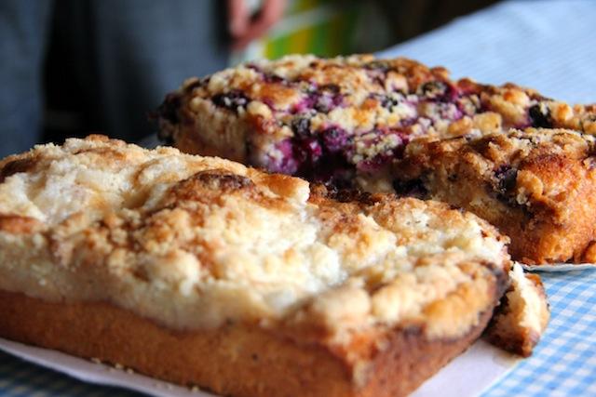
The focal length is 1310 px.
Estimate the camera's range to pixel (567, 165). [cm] approx. 46.4cm
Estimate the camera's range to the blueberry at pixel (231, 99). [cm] approx. 51.4cm
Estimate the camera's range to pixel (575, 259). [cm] approx. 46.7cm
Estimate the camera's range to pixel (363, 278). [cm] approx. 38.7cm
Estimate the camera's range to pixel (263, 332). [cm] approx. 37.0cm
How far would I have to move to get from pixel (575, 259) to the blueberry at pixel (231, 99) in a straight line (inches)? approx. 5.8in
